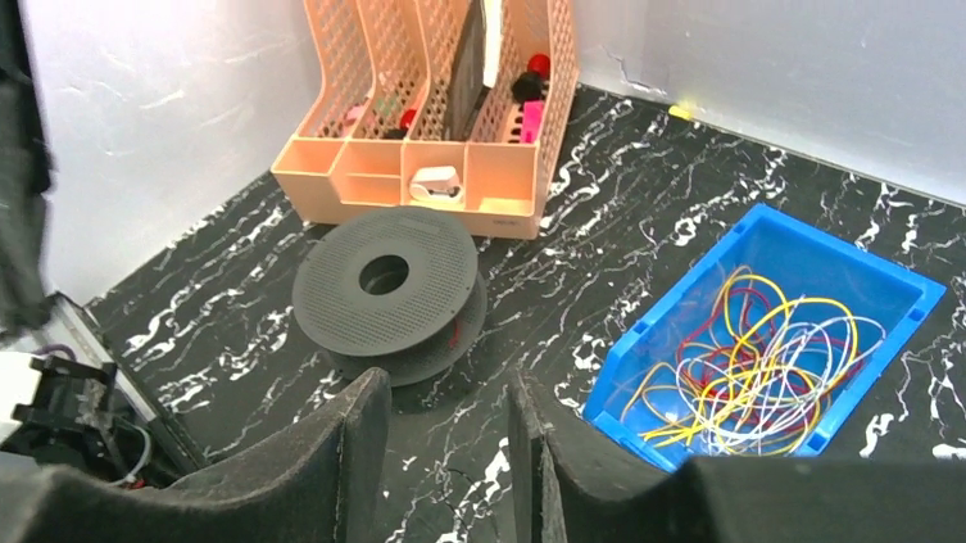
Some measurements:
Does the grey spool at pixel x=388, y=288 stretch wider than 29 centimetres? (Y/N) N
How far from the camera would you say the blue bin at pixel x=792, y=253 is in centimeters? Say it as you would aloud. forty-eight centimetres
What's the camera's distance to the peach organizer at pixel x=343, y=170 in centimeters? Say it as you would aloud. sixty-eight centimetres
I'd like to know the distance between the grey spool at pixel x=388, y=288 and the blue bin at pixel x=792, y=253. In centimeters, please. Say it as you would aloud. thirty-nine centimetres
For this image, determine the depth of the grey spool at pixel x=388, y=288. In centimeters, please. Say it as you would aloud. sixty-one centimetres
